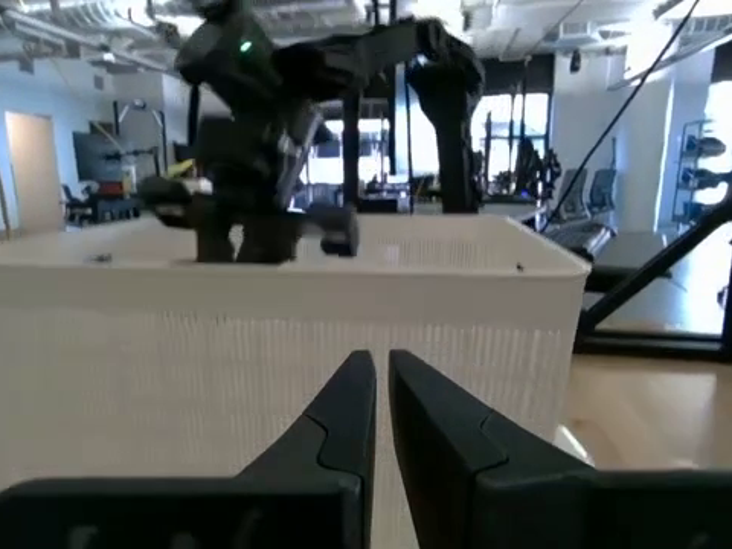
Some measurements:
What is the depth value of pixel column 645, row 163?
A) 1626.8 cm B) 2921.4 cm C) 504.4 cm D) 905.9 cm
Answer:
C)
Which one is closer to the lens, pixel column 0, row 305 or pixel column 391, row 220, in this image?
A) pixel column 0, row 305 B) pixel column 391, row 220
Answer:
A)
What depth would a depth sensor at the camera report for pixel column 19, row 470?
A) 67.8 cm B) 43.7 cm C) 28.2 cm D) 105.2 cm
Answer:
C)
Give me the depth of pixel column 142, row 394.
A) 48.7 cm B) 25.9 cm C) 13.8 cm D) 91.6 cm
Answer:
B)
Guess how far pixel column 272, row 101 is from the lens.
A) 72.5 cm B) 258.4 cm C) 38.4 cm D) 136.9 cm
Answer:
C)
What distance separates pixel column 188, row 395 from the camera?
A) 53.2 cm B) 25.7 cm C) 12.4 cm
Answer:
B)
